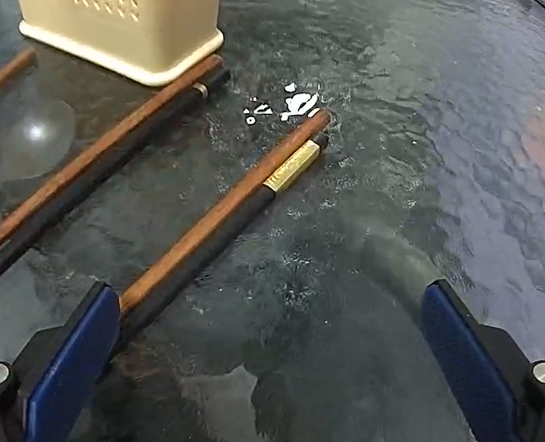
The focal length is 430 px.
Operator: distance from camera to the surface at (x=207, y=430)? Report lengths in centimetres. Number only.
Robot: 12
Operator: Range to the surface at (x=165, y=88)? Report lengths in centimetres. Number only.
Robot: 20
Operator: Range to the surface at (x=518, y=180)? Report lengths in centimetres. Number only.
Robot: 20
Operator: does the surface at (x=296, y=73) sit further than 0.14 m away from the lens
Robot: Yep.
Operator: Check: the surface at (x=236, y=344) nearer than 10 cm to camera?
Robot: Nope.
